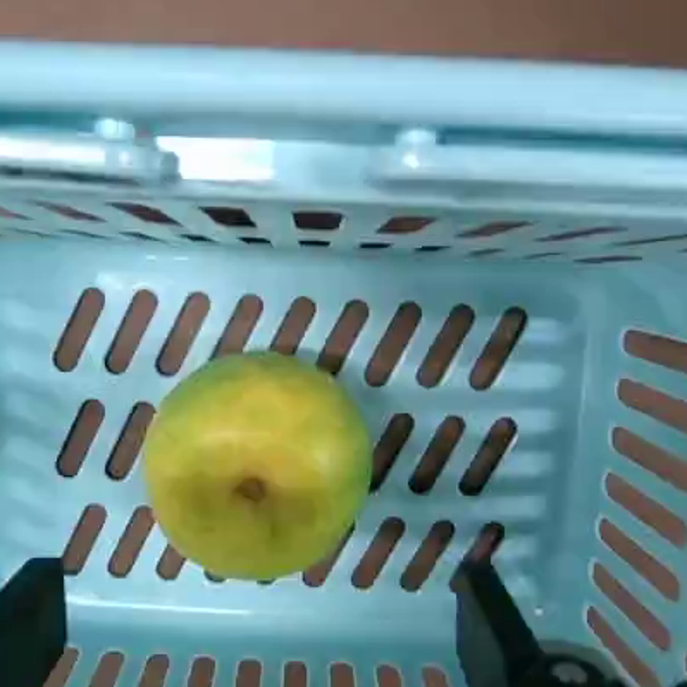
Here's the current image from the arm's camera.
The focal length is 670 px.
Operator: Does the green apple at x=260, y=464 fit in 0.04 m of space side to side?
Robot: nope
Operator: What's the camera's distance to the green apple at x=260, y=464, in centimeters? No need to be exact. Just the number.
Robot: 22
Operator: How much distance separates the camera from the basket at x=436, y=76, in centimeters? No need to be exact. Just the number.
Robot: 9
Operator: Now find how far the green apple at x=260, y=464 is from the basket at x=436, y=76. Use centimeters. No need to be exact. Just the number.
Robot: 15
